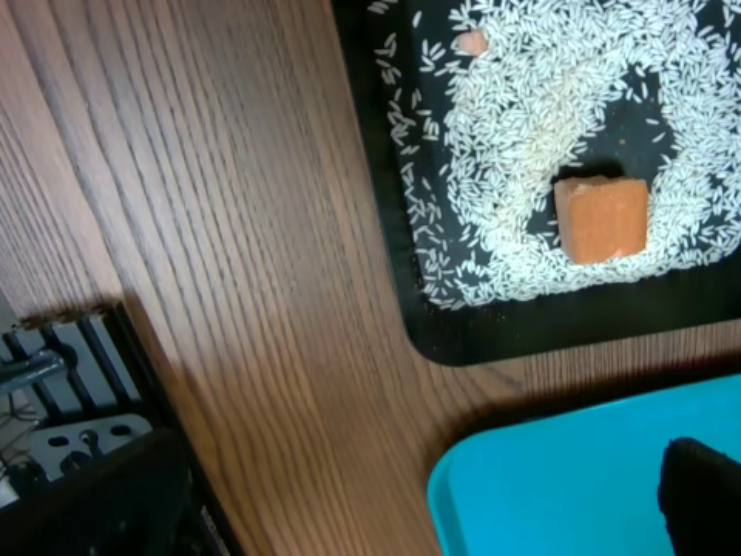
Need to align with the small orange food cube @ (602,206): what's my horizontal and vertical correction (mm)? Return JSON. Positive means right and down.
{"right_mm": 79, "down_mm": -4}
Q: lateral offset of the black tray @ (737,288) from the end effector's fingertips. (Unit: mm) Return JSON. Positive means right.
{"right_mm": 165}
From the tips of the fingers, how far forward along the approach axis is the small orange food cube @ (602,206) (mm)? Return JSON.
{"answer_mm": 144}
